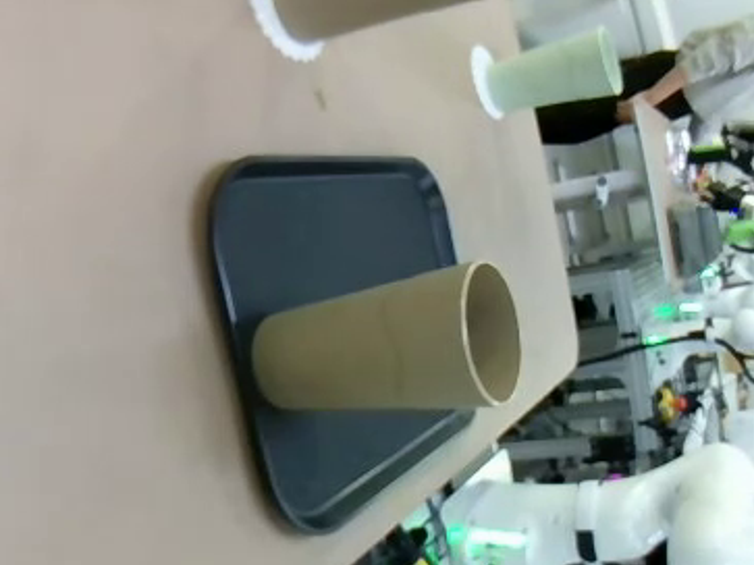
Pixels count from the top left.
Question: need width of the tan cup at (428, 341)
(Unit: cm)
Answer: 7.0 centimeters

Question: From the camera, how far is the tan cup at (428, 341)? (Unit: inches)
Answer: 16.0 inches

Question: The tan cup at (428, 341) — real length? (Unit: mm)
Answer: 167 millimeters

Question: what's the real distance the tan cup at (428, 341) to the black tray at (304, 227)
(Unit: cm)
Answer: 19.0 centimeters

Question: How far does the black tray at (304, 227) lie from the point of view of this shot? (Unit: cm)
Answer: 54.5 centimeters

